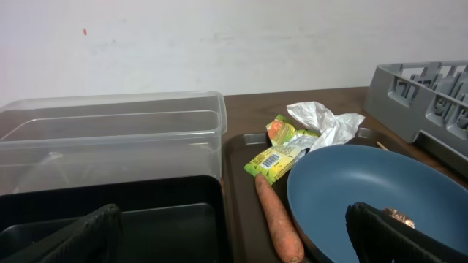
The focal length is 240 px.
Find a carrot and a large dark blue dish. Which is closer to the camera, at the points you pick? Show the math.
Carrot: pixel (288, 245), depth: about 23.0 cm
Large dark blue dish: pixel (345, 174), depth: about 33.2 cm
Compare the depths: 23.0 < 33.2
Closer to the camera: carrot
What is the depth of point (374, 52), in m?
0.63
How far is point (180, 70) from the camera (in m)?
0.57
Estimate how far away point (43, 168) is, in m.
0.28
